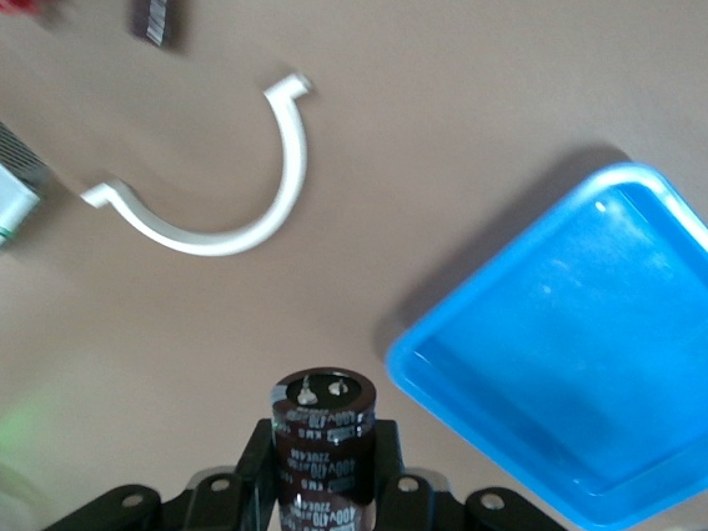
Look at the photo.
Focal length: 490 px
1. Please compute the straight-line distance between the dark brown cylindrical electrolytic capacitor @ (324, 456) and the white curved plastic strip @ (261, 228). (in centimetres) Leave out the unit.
27.1
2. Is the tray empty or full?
It is empty.
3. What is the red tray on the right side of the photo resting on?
The tray on the right is blue rather than red, and it rests on a plain beige-grey surface.
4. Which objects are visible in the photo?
A blue tray, a white curved strip, a dark brown cylinder with printed text, black gripper jaws and a few partly visible items at the edges are in view.
